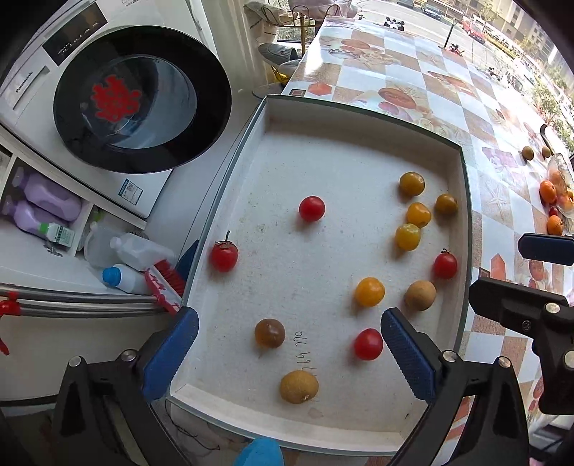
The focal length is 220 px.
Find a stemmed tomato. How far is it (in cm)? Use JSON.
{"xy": [223, 255], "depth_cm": 16.4}
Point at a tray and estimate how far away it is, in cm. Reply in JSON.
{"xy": [465, 201], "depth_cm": 15.1}
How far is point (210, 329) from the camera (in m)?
0.166
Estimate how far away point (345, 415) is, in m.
0.139
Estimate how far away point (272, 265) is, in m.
0.174
